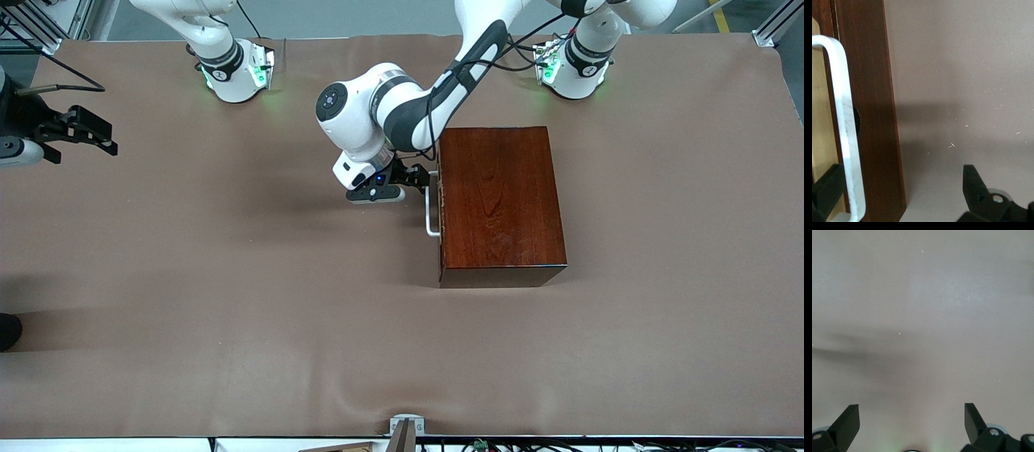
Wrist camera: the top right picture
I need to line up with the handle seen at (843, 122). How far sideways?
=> Left by 0.046 m
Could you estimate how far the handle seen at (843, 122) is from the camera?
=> 0.159 m
